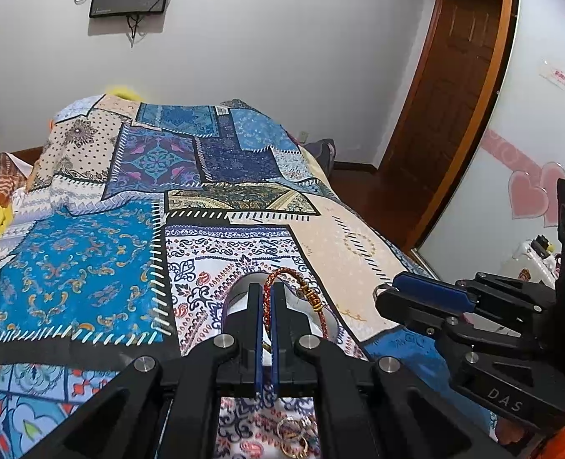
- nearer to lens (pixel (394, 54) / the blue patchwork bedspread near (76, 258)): blue patchwork bedspread near (76, 258)
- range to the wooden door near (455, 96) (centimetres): 134.8
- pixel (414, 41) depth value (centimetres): 148.5
